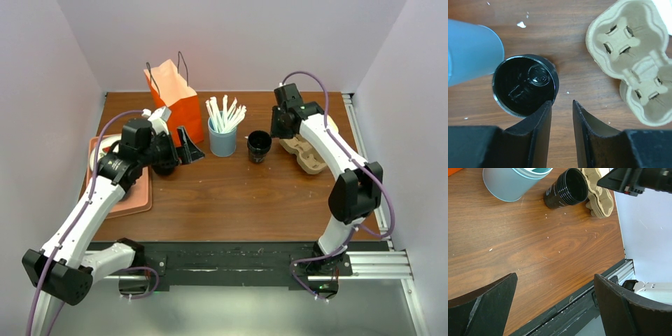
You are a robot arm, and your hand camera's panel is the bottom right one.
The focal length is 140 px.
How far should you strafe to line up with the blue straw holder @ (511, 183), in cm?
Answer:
9.7 centimeters to the left, approximately.
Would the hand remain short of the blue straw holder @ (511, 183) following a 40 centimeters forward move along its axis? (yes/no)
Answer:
no
